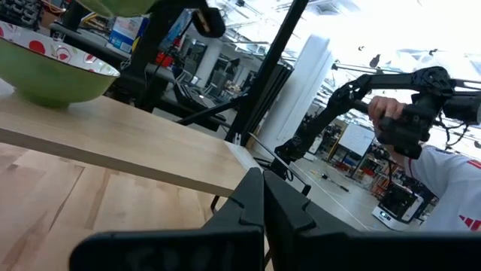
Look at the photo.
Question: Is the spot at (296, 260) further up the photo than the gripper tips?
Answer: no

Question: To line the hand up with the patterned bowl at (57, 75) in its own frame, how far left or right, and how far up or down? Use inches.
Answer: left 8.0 in, then up 1.2 in

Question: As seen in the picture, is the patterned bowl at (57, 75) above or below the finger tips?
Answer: above

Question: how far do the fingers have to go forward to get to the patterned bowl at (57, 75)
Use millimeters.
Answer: 159 mm

